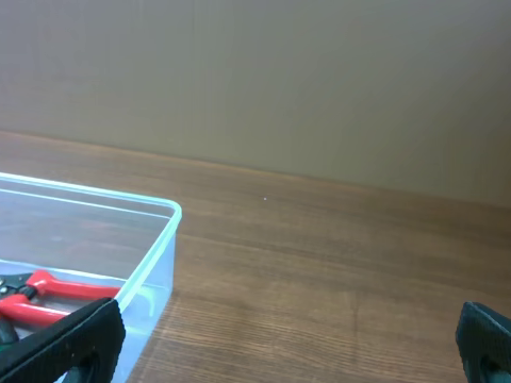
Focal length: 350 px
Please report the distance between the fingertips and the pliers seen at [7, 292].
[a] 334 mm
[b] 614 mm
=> [a] 334 mm
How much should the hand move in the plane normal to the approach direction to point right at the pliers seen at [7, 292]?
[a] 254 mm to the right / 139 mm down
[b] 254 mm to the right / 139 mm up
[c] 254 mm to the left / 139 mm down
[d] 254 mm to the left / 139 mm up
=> [c] 254 mm to the left / 139 mm down
